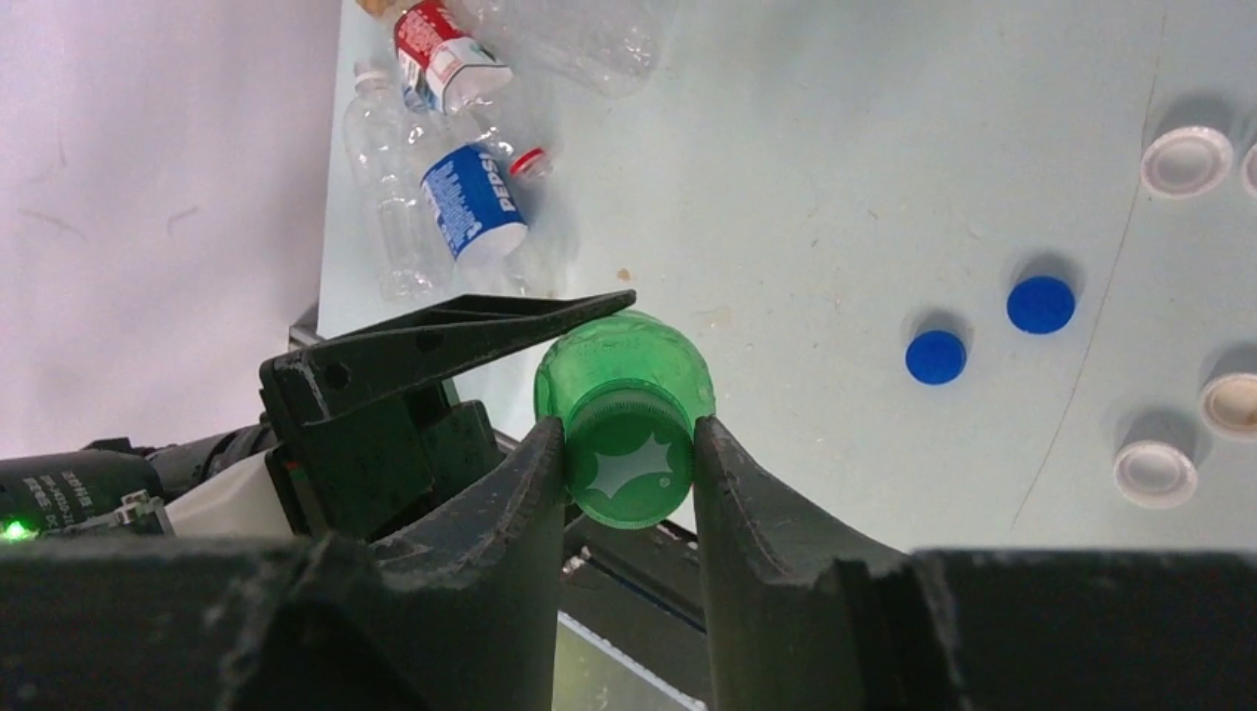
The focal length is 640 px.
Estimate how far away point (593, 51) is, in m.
0.454
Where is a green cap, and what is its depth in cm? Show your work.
Pixel: (630, 443)
Edge pixels: (629, 388), (629, 528)
Size in the image = 528 - 388 = 140 px
True size ≈ 3.2 cm
Distance = focal length * true size / size in the image = 640 * 3.2 / 140 = 14.6 cm
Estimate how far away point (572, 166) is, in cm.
48.5
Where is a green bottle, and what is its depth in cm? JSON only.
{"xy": [621, 384], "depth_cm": 15.0}
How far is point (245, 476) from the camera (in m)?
0.183
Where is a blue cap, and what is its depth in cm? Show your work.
Pixel: (1041, 299)
Edge pixels: (1041, 276), (1041, 334)
Size in the image = 334 - 276 = 58 px
True size ≈ 2.9 cm
Distance = focal length * true size / size in the image = 640 * 2.9 / 58 = 32.0 cm
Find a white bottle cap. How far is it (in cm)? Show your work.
Pixel: (1189, 156)
Edge pixels: (1188, 126), (1188, 196)
Size in the image = 196 - 126 = 70 px
True size ≈ 3.1 cm
Distance = focal length * true size / size in the image = 640 * 3.1 / 70 = 28.3 cm
